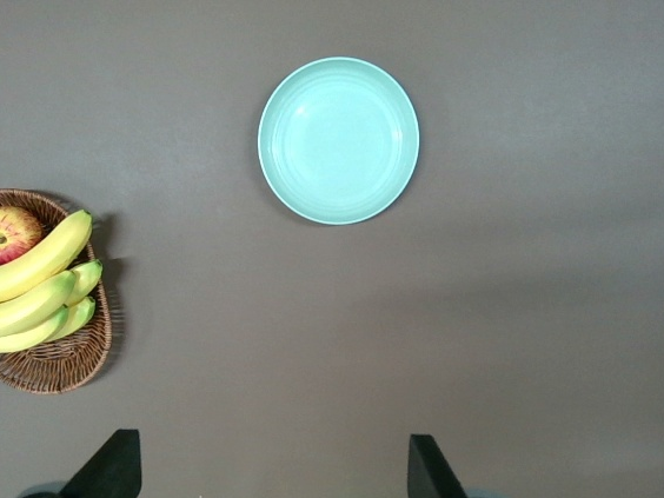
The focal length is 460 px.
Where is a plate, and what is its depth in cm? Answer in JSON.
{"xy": [338, 128], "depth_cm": 57.5}
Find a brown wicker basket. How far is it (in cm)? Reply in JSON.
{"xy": [53, 367], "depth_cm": 63.8}
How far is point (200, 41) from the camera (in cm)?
56.0
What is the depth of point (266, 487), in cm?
68.9
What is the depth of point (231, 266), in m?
0.618
